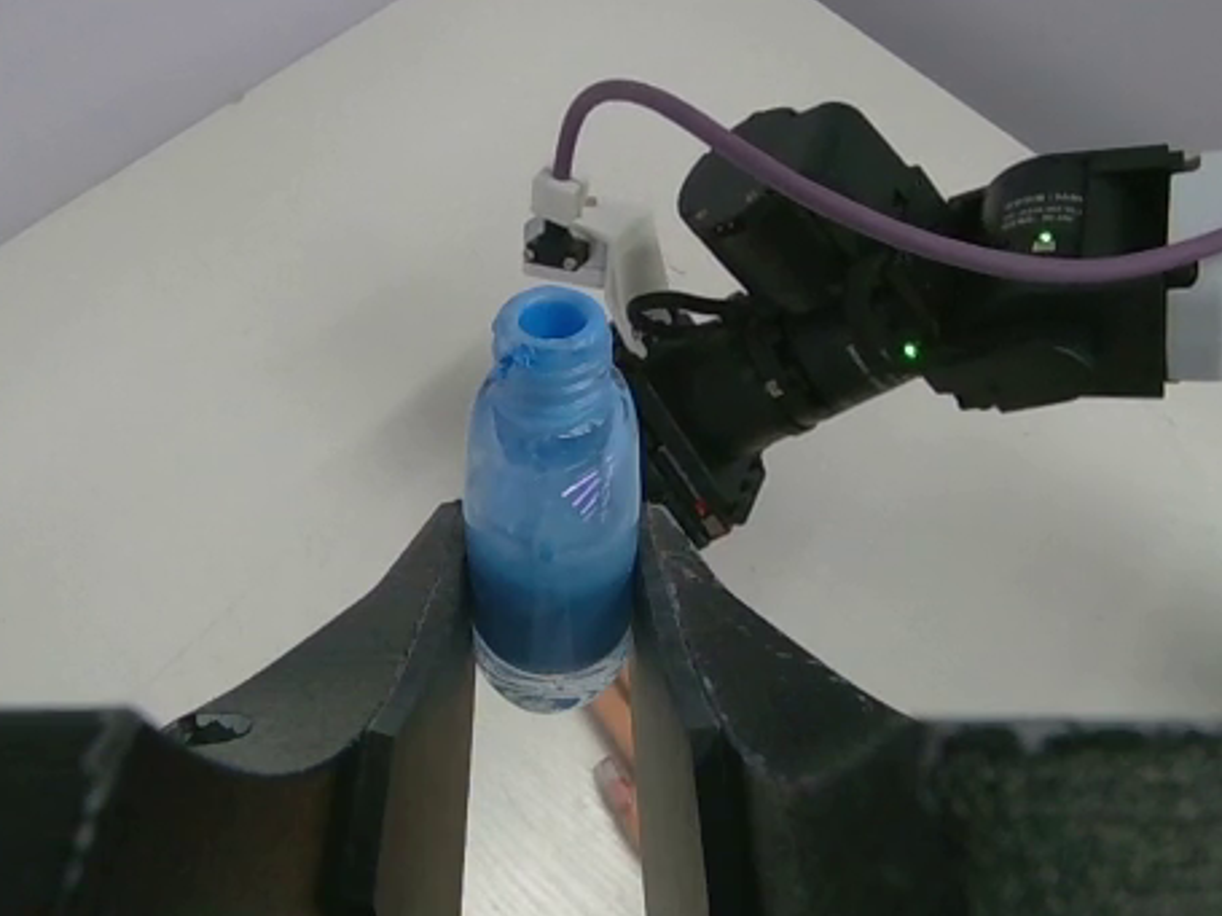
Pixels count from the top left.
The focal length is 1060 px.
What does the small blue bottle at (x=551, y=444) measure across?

19 mm

